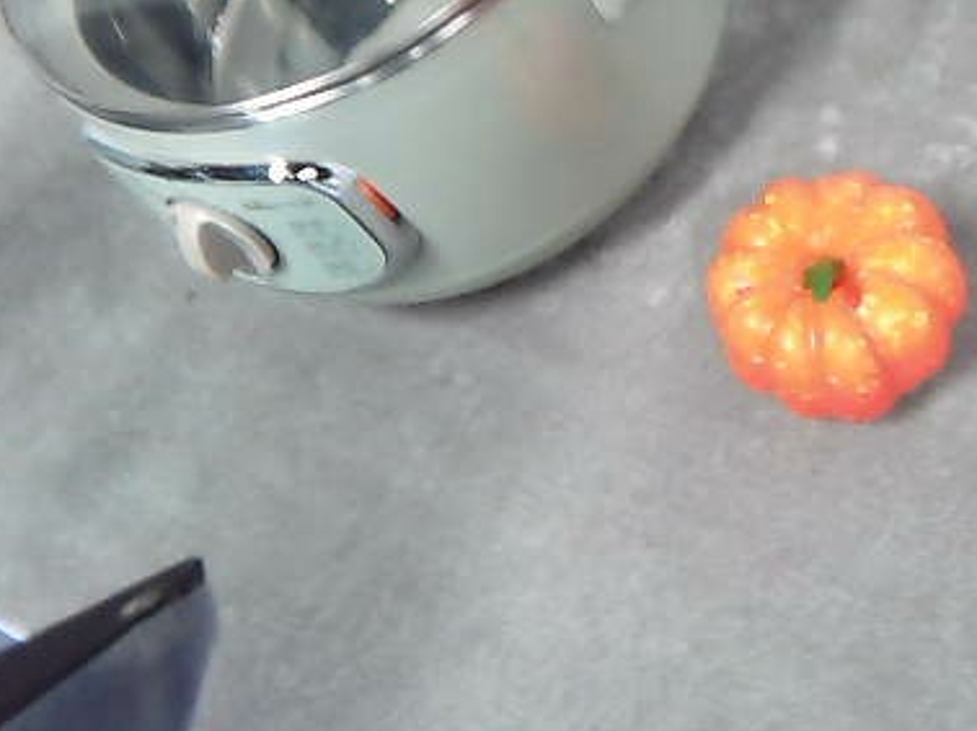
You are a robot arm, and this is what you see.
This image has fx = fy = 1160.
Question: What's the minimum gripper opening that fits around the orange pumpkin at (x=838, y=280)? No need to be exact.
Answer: Around 0.08 metres.

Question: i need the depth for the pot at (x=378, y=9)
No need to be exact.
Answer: Around 0.51 metres.

